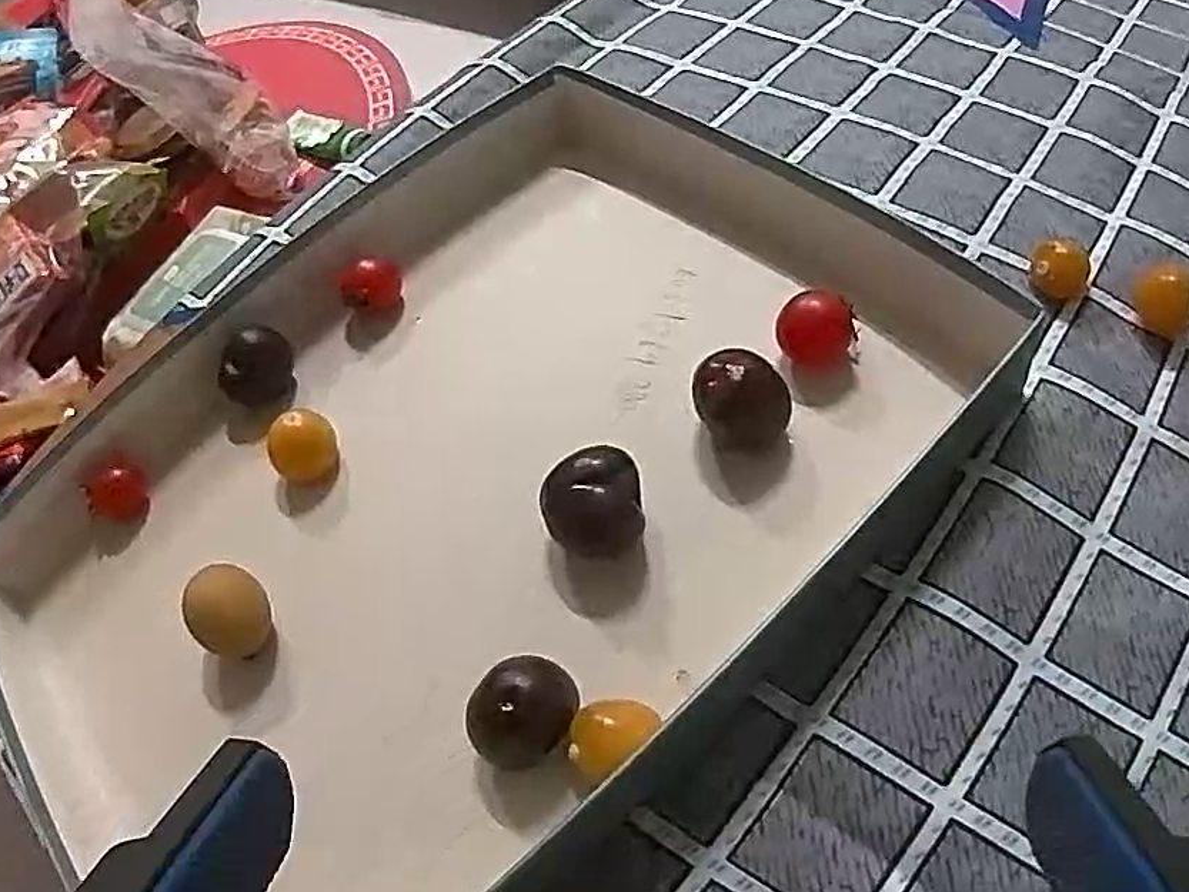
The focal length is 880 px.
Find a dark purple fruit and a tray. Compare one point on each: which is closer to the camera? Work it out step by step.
Dark purple fruit: pixel (523, 705), depth ~ 19.3 cm
Tray: pixel (578, 241), depth ~ 29.7 cm
Comparison: 19.3 < 29.7
Closer to the camera: dark purple fruit
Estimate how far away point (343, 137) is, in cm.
66.4
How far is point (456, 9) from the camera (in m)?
1.477
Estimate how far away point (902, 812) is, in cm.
19.2
